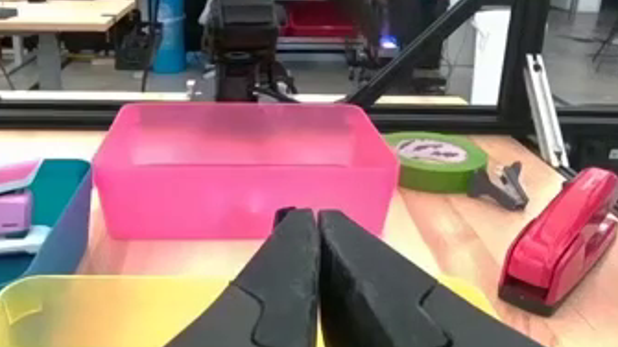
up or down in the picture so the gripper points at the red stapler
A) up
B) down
B
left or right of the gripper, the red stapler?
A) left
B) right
B
